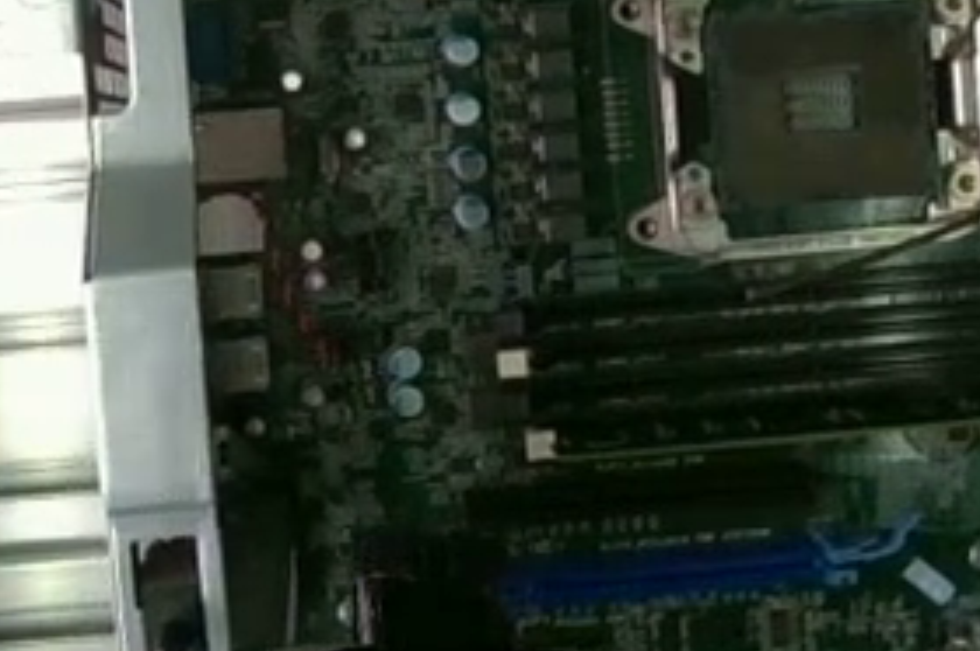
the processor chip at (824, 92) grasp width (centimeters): 5.7
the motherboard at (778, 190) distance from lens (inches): 13.9
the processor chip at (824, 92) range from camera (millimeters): 353
